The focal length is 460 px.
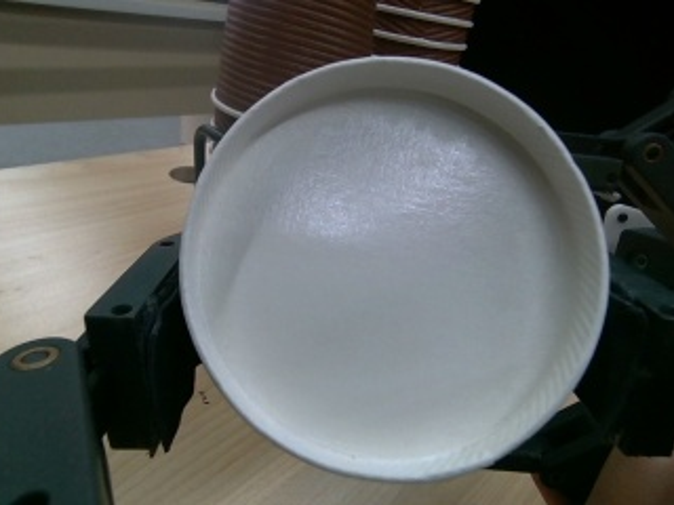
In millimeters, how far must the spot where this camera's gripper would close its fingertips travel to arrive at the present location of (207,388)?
181

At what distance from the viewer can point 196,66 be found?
1.751m

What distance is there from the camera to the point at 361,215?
0.282 feet

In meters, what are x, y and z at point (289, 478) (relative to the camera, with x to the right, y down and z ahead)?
(-0.023, 0.109, 0.219)

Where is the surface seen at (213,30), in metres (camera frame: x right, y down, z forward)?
(-0.473, -0.852, 1.731)

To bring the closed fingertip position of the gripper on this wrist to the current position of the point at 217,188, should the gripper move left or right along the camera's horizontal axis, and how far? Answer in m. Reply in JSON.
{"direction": "left", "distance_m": 0.027}

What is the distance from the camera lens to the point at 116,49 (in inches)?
59.78

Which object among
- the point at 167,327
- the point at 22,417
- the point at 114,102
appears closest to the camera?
the point at 22,417

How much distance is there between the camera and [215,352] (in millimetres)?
76

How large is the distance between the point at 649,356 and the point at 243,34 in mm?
213

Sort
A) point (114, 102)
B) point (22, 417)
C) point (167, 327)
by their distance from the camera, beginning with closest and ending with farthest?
point (22, 417) < point (167, 327) < point (114, 102)

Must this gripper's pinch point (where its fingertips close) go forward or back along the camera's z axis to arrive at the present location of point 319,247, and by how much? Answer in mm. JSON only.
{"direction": "back", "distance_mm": 27}

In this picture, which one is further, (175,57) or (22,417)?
(175,57)

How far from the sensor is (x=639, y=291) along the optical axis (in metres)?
0.079

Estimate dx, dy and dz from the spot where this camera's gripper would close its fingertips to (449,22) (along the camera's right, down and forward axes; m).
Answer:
(0.063, -0.143, 0.169)

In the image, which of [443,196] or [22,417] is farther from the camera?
[443,196]

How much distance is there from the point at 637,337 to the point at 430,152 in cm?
4.7

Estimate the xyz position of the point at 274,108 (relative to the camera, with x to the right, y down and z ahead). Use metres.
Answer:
(-0.011, -0.026, 0.082)

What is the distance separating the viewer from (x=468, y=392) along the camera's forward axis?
0.079 meters

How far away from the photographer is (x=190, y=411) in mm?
241

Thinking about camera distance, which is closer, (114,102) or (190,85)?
(114,102)

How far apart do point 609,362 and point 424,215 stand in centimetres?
4.1

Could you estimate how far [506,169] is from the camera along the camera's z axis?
86mm

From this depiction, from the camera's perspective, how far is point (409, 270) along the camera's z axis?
8.4 cm

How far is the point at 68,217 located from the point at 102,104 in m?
1.407

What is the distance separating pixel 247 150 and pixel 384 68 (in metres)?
0.029
